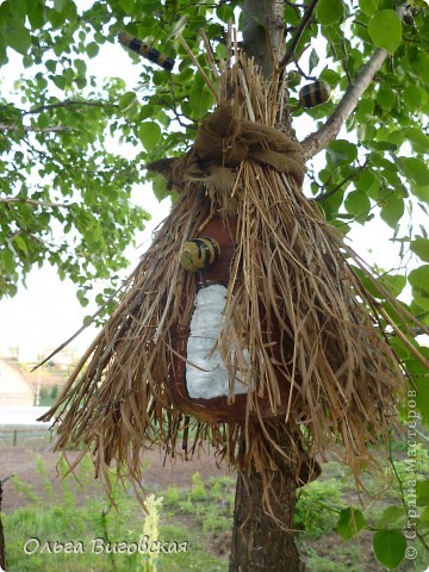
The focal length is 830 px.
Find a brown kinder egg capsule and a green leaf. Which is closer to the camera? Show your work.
Brown kinder egg capsule: pixel (199, 253), depth: about 82.1 cm
Green leaf: pixel (385, 30), depth: about 97.5 cm
Depths: 82.1 < 97.5
Closer: brown kinder egg capsule
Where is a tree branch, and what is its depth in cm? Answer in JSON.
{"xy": [347, 100], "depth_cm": 111.9}
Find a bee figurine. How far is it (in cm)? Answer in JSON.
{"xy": [145, 50], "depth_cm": 97.3}
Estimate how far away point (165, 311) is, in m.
0.831
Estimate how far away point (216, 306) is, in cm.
82.1
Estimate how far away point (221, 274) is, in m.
0.842
